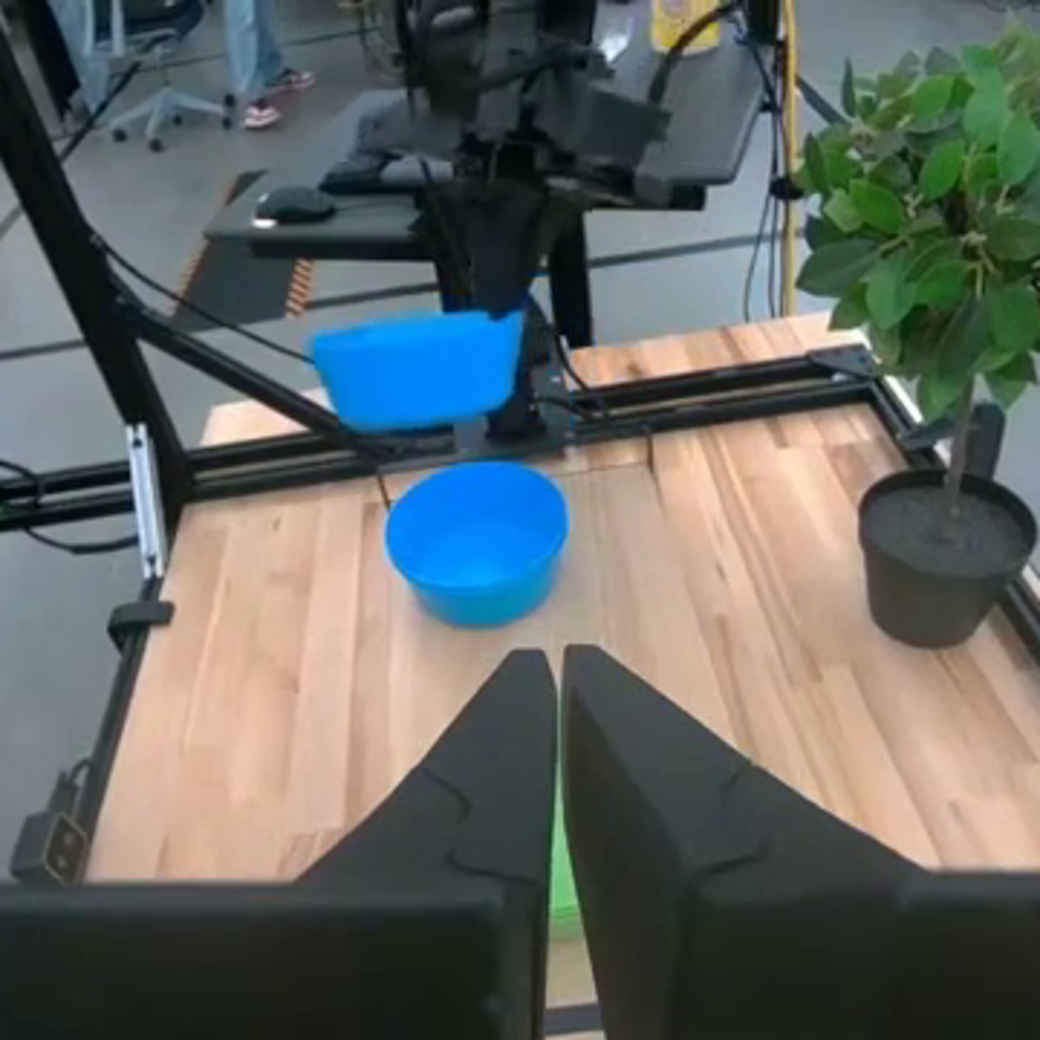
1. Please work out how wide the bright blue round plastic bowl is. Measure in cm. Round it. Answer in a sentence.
The bright blue round plastic bowl measures 11 cm across.
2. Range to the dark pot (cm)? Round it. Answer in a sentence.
The distance from the camera to the dark pot is 65 cm.
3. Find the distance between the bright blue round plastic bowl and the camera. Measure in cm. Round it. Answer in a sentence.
The distance between the camera and the bright blue round plastic bowl comes out to 64 cm.
